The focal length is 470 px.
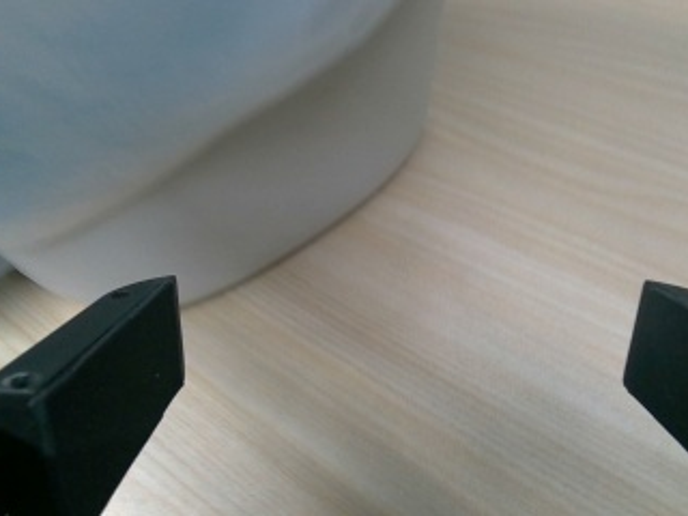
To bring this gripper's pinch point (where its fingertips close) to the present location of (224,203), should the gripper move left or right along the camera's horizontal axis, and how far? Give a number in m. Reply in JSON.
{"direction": "left", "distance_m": 0.050}

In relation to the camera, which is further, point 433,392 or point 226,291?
point 226,291

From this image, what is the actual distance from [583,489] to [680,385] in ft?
0.259

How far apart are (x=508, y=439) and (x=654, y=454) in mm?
44

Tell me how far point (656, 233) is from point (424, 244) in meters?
0.092

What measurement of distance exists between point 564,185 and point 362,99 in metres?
0.098

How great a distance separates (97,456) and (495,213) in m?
0.167

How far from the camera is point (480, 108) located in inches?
8.88

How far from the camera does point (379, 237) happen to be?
0.625 ft

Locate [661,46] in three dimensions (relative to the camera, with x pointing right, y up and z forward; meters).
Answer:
(0.168, 0.112, 0.241)

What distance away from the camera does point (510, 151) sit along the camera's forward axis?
0.210 meters

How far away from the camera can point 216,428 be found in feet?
0.501

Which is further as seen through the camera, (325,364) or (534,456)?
(325,364)

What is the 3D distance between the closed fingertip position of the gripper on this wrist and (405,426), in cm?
6.2

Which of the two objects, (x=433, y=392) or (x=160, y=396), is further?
(x=433, y=392)

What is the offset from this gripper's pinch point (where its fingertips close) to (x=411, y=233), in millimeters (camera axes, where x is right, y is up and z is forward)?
(16, 17, 78)

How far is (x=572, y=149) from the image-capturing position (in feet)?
0.681

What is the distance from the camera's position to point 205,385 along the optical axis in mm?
161

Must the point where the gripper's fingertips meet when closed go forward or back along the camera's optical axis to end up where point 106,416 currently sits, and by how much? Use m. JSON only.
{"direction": "back", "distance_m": 0.047}

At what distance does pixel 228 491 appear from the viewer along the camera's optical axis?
0.141m

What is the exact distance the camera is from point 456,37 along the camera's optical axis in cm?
25.8

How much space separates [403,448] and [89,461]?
106 millimetres

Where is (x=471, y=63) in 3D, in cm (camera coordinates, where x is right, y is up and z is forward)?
(6.8, 10.3, 24.4)

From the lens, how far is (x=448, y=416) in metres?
0.151

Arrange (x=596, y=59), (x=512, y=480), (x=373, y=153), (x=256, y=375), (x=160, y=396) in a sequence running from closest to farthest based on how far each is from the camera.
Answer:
(x=160, y=396) < (x=512, y=480) < (x=256, y=375) < (x=373, y=153) < (x=596, y=59)

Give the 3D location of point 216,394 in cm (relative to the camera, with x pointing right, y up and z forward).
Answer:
(-4.3, -4.6, 16.0)

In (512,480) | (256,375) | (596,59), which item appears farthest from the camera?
(596,59)
